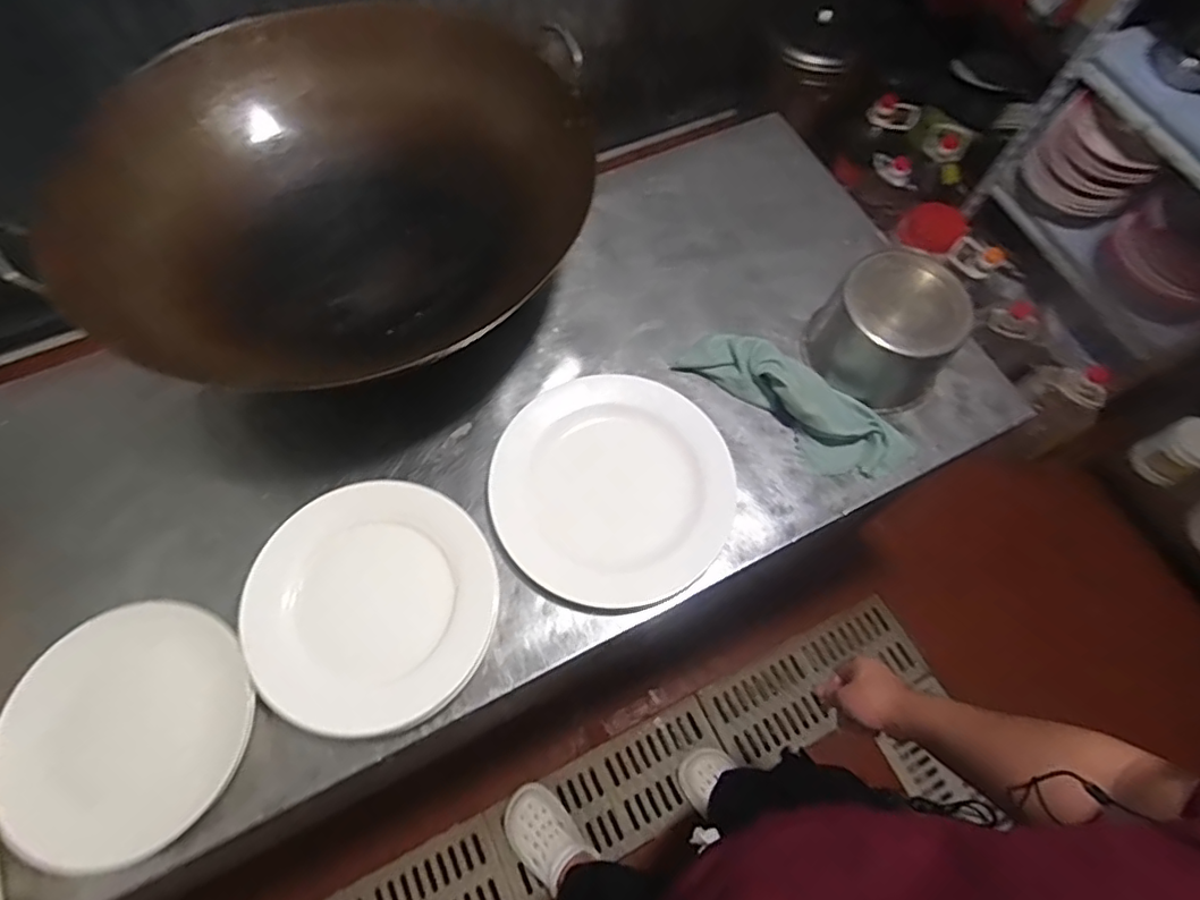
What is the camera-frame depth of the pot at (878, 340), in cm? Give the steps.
Edges: (938, 261), (840, 390)
Real size parallel to the image plane ≈ 20.1 cm
Size in pixels = √((938 − 840)² + (390 − 261)²) = 162 px
Focal length ≈ 630 px
Depth = focal length × real size / size in pixels = 630 × 20.1 / 162 = 78.2 cm
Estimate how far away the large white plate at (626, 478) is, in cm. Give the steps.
Edges: (486, 491), (737, 491)
Real size parallel to the image plane ≈ 28.7 cm
Size in pixels = 737 − 486 = 251 px
Depth = focal length × real size / size in pixels = 630 × 28.7 / 251 = 72.0 cm
